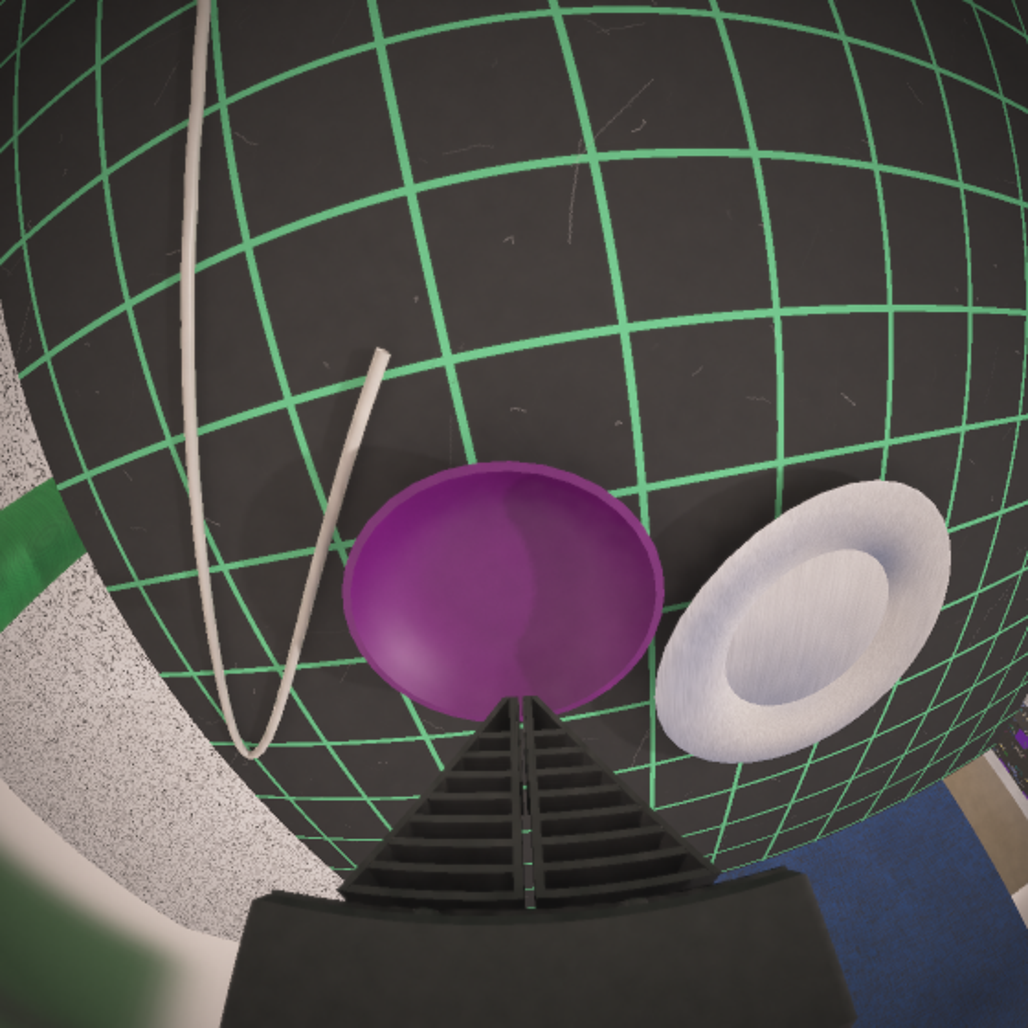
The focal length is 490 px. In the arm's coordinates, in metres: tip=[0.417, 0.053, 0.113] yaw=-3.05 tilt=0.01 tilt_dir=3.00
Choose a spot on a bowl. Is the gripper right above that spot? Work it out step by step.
Bowl: at (503, 590)
Where the gripper would land: (513, 582)
Error right in the picture ≈ -0.003 m
Error up in the picture ≈ -0.003 m
Picture right, in the arm's axes = (cos(yaw), sin(yaw)) = (cos(-3.05), sin(-3.05)) = (-0.996, -0.091)
Picture up, in the arm's axes = (-sin(yaw), cos(yaw)) = (0.091, -0.996)
Move = error right × picture right + error up × picture up = -0.003 × (-0.996, -0.091) + (-0.003) × (0.091, -0.996) = (0.003, 0.003) m
Goal = tip + move = (0.417, 0.053) + (0.003, 0.003) = (0.420, 0.056) m
Length of the move = √(0.003² + 0.003²) = 0.004 m
Lined up (within 0.02 m)? 0.004 < 0.02, so yes
